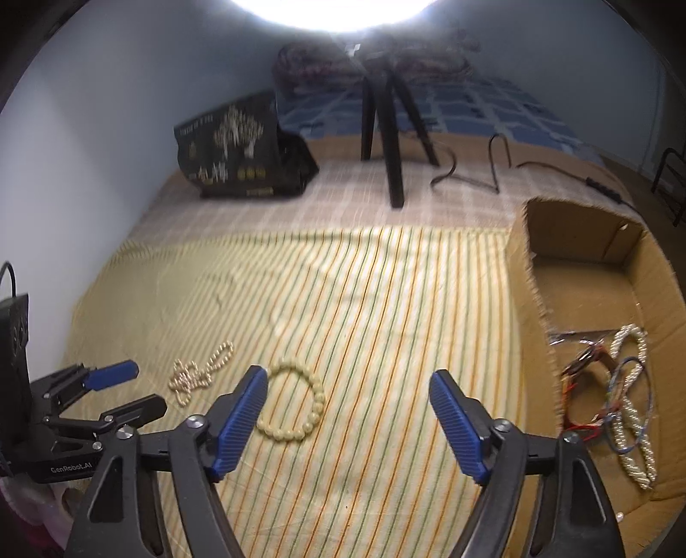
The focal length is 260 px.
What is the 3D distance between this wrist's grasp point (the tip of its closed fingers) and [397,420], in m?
0.059

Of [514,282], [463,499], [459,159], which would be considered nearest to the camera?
[463,499]

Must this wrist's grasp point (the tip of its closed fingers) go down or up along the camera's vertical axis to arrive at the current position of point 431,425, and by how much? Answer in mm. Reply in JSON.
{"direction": "down", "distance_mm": 44}

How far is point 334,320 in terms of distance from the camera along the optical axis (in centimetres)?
20.8

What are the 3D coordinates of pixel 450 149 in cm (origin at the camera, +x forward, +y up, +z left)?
(33.4, 22.8, -16.2)

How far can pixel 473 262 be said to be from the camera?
0.211 m

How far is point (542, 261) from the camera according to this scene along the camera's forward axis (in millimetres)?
188

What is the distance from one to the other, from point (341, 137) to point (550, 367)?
0.468m

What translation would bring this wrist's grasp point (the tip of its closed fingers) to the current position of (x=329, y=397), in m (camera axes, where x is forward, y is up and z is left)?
(0.045, -0.032, 0.012)

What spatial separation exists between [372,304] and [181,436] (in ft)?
0.556

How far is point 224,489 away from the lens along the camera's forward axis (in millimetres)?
144

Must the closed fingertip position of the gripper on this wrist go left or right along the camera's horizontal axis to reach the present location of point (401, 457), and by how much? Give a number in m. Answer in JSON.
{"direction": "right", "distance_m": 0.034}

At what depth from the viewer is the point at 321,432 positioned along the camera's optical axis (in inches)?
6.34

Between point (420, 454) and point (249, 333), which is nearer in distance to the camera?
point (420, 454)

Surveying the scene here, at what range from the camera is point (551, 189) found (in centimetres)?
24.8

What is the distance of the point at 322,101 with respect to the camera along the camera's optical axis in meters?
0.698

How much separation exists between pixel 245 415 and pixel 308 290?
6.03 inches

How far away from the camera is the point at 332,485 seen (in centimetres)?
13.9

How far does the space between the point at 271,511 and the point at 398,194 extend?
0.319 m

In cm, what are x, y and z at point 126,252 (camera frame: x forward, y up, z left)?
(35.9, 8.5, 40.4)

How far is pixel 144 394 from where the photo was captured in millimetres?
201

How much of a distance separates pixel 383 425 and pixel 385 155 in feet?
0.861

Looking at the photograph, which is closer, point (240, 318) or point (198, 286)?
point (240, 318)

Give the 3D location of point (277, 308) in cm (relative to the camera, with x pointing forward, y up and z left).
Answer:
(22.6, -0.8, 5.9)

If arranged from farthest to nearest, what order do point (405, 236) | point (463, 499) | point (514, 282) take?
point (405, 236), point (514, 282), point (463, 499)

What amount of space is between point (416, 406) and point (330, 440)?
2.39 inches

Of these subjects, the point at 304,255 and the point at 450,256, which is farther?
the point at 304,255
